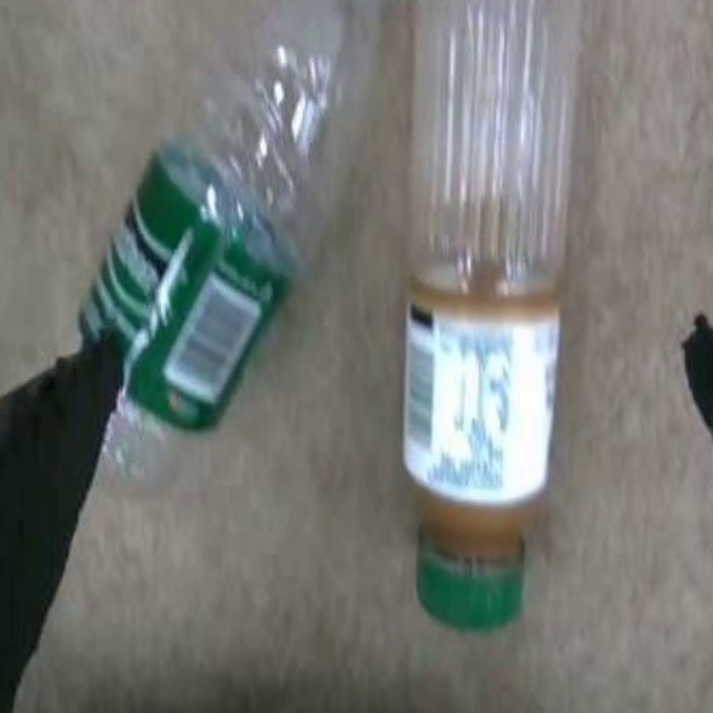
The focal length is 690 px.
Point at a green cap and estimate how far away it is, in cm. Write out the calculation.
Position in the image: (472, 593)
Edges: (418, 577), (521, 596)
Span in the image = √((521 − 418)² + (596 − 577)²) = 105 px
Physical span ≈ 3.7 cm
Distance from the camera = focal length × physical span / span in the image = 690 × 3.7 / 105 = 24.3 cm
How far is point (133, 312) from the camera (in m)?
0.226
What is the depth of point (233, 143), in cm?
23.0
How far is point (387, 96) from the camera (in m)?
0.263
